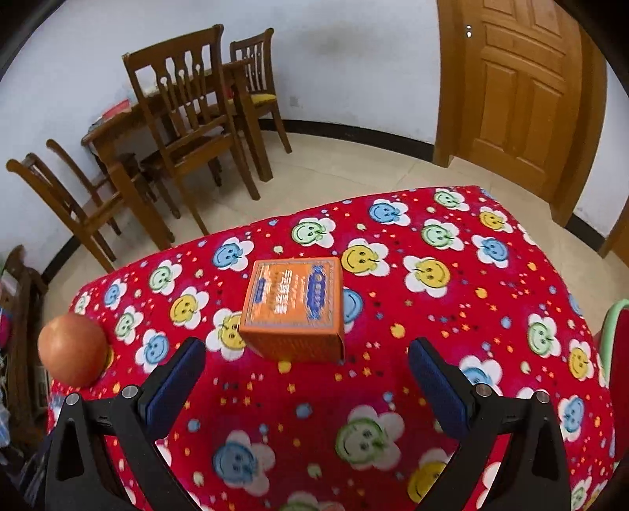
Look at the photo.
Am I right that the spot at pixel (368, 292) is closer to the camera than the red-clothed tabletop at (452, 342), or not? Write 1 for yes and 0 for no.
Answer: 0
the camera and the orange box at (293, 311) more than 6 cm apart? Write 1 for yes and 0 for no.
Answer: 1
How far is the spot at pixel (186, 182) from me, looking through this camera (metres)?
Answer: The depth is 1.570 m.
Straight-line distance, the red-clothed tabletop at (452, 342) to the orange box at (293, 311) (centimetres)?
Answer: Just about 10.2 cm.
